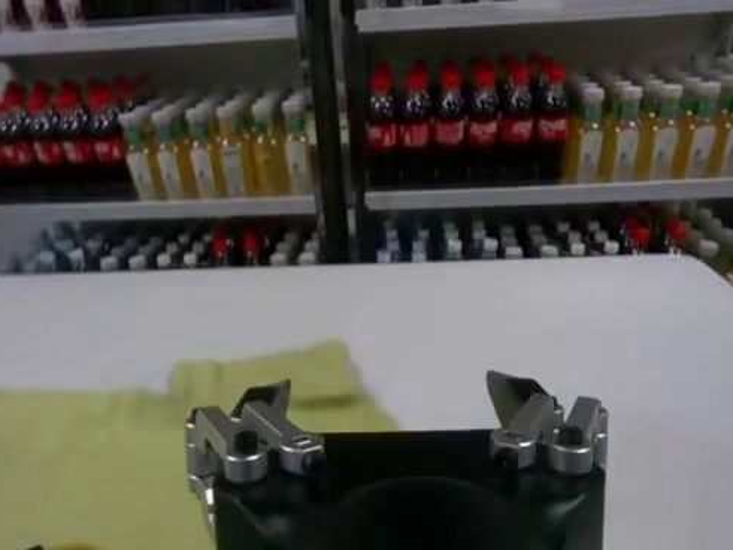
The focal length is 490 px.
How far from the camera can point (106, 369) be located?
452mm

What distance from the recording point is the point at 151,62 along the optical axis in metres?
1.273

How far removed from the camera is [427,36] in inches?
46.47

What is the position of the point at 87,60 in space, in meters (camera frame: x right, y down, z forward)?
(-0.727, -0.558, 1.287)

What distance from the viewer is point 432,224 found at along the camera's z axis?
1.262m

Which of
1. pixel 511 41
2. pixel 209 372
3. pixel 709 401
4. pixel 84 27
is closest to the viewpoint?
pixel 709 401

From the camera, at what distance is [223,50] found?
1.238 metres

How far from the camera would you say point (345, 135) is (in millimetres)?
942

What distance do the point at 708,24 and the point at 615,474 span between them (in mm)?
1313

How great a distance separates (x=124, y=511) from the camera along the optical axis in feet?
1.032

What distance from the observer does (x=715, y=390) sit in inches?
14.77

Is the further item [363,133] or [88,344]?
[363,133]

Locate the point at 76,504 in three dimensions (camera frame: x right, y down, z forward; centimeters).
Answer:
(-19.0, 15.0, 32.3)

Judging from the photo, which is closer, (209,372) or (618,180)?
(209,372)

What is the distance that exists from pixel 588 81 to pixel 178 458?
1.159 metres

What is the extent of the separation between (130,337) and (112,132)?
2.497 ft

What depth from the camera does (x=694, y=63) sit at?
3.759 feet

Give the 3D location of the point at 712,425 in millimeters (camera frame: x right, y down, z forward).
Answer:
(252, 109, 345)

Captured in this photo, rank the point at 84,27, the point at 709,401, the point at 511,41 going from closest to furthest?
the point at 709,401
the point at 84,27
the point at 511,41

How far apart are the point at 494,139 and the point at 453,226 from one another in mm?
262

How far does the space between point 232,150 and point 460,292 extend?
725 millimetres

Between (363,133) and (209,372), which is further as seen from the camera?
(363,133)

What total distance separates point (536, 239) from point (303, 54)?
658 millimetres
